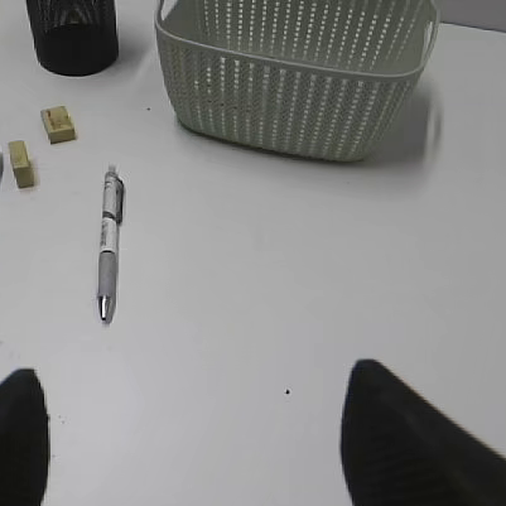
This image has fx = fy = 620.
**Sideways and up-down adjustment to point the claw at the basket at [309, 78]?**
85 mm right, then 21 mm up

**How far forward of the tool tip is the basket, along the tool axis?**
approximately 352 mm

